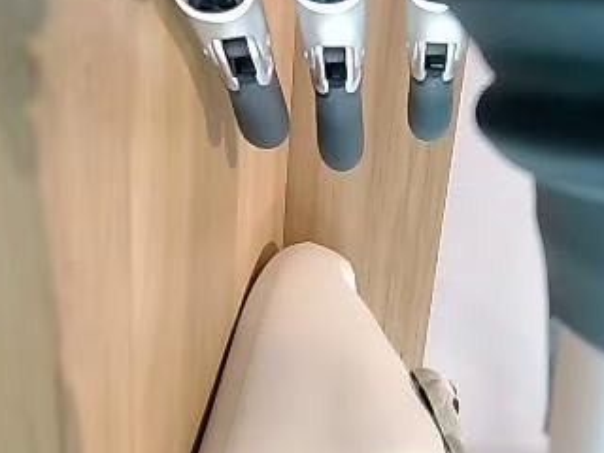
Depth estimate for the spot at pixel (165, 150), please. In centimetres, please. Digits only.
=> 11
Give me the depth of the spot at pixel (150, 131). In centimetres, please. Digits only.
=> 10
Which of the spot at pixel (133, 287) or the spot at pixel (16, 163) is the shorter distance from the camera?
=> spot at pixel (16, 163)
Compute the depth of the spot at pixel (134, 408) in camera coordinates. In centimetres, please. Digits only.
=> 10
